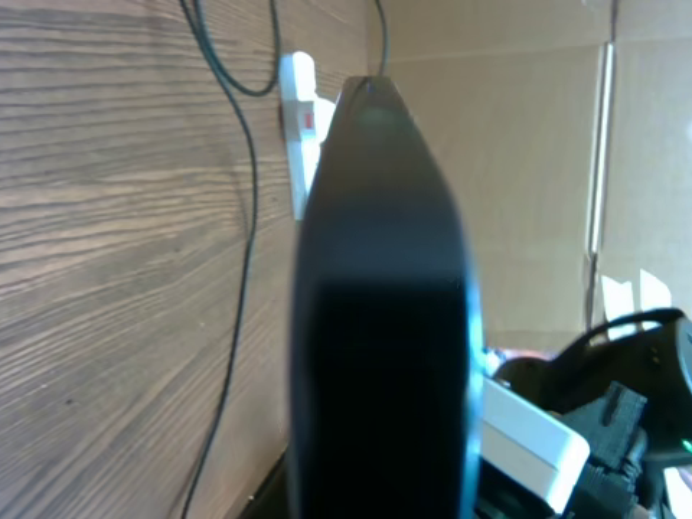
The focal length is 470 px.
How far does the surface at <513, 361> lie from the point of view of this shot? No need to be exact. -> 11 in
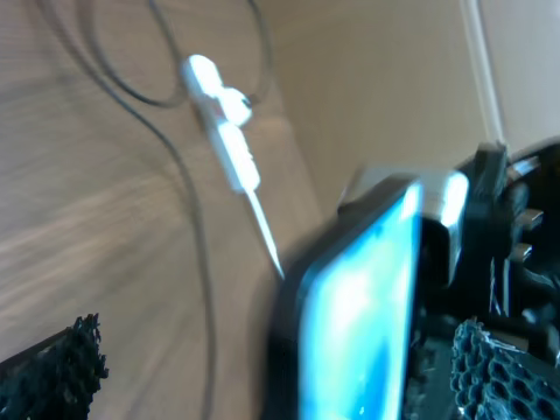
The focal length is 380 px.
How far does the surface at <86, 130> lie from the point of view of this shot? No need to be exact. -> 14 in
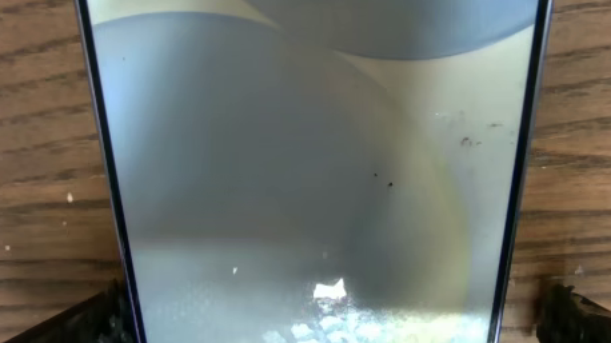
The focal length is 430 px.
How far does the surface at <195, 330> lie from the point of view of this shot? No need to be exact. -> 4 in
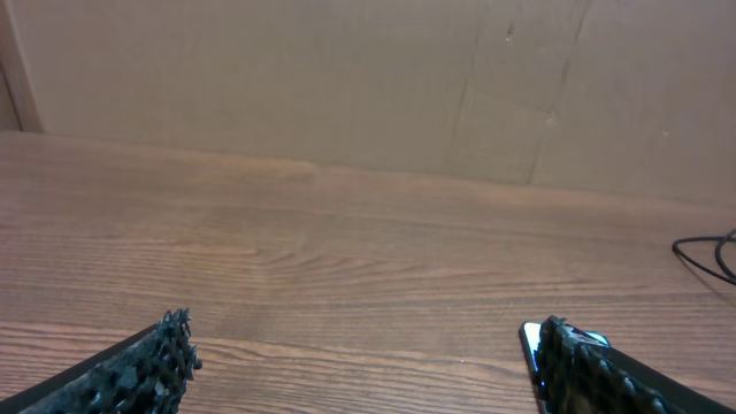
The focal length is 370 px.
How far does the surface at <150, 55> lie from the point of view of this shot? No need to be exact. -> 21 in
